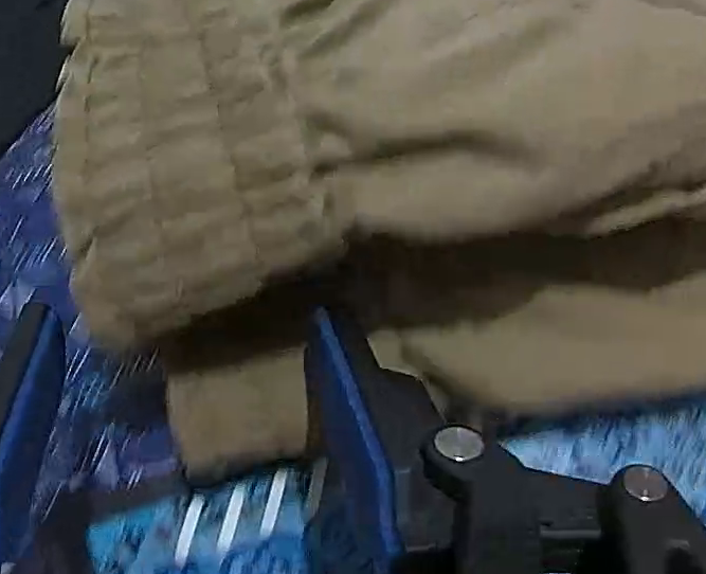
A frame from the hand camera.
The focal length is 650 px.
<question>Tell me: pixel (651, 407) or pixel (221, 264), which is nearer the camera? Reply in plain English.</question>
<answer>Pixel (221, 264) is nearer.</answer>
<question>Is pixel (264, 536) less than 20 centimeters out from the lens?</question>
<answer>Yes</answer>
<question>Find the distance between pixel (410, 508) and the camera. Reply in plain English.</question>
<answer>It's about 7.7 centimeters away.</answer>
